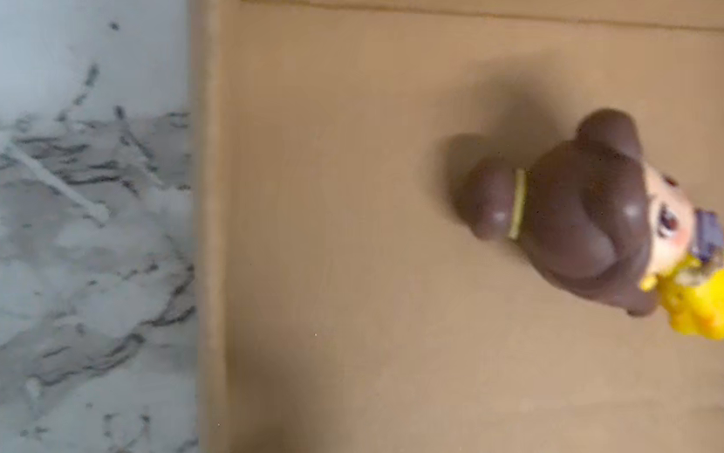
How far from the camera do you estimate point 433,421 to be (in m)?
0.128

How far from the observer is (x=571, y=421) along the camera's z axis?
0.138 meters

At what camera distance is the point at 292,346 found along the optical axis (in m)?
0.120

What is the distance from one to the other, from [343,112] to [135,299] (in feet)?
0.185

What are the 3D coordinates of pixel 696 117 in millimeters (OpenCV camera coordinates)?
(80, -24, 152)

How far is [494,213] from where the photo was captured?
0.121 metres

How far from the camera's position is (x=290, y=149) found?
0.399ft

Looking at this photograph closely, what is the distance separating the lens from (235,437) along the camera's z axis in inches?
4.56

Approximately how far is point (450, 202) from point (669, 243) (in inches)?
1.65

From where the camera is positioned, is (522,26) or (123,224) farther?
(522,26)

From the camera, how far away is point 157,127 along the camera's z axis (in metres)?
0.117

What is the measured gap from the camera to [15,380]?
0.350 feet

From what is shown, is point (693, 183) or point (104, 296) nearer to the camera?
point (104, 296)

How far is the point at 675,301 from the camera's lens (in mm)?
130

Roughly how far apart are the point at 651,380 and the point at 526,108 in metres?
0.067

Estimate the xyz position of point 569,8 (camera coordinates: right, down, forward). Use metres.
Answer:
(0.045, -0.045, 0.136)

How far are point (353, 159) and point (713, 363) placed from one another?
0.100 m

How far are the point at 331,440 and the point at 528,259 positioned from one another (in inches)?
2.26

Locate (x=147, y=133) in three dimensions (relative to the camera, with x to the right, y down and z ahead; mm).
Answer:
(-44, -18, 116)

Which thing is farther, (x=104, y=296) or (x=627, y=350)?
(x=627, y=350)

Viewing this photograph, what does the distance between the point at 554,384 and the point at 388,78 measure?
7.4 cm
